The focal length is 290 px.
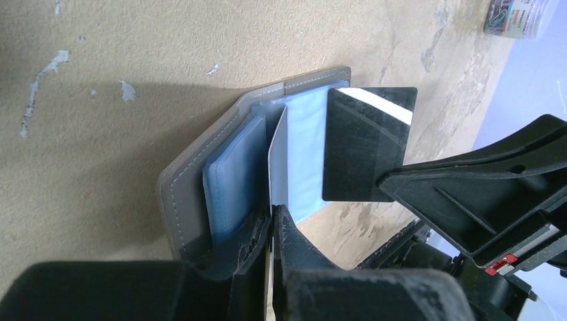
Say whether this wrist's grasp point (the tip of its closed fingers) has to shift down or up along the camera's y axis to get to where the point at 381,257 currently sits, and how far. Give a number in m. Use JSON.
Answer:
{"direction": "down", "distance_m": 0.105}

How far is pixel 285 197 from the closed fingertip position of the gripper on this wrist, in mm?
28

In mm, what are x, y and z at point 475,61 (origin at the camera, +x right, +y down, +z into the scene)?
(253, -137, 383)

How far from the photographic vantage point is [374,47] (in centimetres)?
20.7

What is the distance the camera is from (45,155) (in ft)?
0.314

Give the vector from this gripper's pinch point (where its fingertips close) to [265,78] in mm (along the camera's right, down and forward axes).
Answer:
(-4, -69, 1)

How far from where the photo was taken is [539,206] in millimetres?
172

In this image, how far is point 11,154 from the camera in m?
0.090

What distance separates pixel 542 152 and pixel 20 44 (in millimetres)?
251

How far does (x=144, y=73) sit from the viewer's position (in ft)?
0.353

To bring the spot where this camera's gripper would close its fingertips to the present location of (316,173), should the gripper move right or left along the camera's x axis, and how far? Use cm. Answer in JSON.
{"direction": "right", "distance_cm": 2.7}

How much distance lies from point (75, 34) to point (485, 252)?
0.800ft

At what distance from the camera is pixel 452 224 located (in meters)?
0.201

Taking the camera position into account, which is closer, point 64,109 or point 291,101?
point 64,109

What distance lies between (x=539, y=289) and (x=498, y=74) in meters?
0.438

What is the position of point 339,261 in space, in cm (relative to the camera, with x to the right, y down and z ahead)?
(5.6, 10.6, 31.1)

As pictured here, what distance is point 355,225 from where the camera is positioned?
30.4cm

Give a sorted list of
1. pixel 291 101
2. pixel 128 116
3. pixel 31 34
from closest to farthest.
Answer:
pixel 31 34 < pixel 128 116 < pixel 291 101

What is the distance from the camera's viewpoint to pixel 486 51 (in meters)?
0.400

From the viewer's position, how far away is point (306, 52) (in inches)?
6.38

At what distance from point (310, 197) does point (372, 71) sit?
106mm

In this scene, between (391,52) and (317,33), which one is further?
(391,52)

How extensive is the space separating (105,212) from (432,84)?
0.317m

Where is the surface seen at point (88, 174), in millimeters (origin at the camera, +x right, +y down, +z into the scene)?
(-75, 4, 107)

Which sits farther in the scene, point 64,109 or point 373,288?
point 64,109

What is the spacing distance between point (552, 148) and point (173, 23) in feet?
0.712

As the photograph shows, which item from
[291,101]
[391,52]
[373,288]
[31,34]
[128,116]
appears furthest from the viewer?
[391,52]
